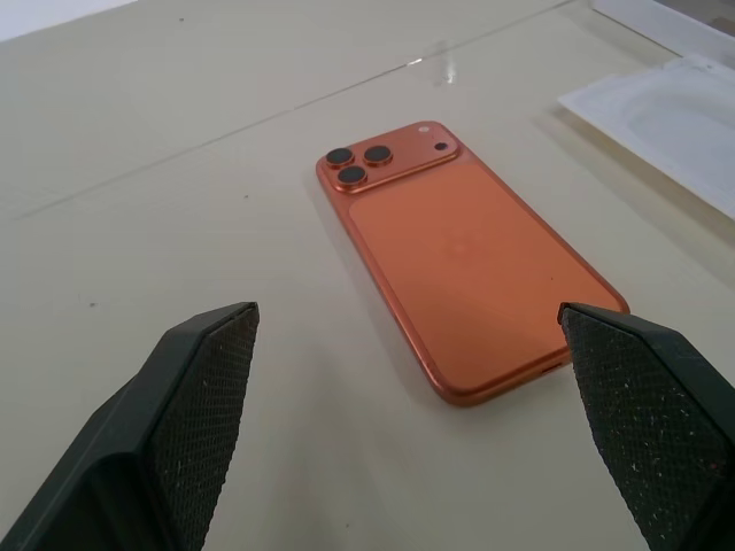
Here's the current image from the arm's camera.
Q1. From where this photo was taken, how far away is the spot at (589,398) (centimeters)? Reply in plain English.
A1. The spot at (589,398) lies at roughly 9.0 cm from the camera.

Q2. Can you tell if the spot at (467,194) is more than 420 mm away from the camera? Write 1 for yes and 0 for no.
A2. 0

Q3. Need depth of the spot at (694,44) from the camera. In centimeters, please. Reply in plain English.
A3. Seen from the camera, the spot at (694,44) lies at a depth of 26.2 cm.

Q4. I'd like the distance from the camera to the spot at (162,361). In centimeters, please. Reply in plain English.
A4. From the lens, the spot at (162,361) is about 6.8 cm away.

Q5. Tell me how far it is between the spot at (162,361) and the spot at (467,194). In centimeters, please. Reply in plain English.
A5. The Euclidean distance from the spot at (162,361) to the spot at (467,194) measures 16.2 cm.

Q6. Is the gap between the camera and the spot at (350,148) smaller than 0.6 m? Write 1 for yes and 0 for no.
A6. 1

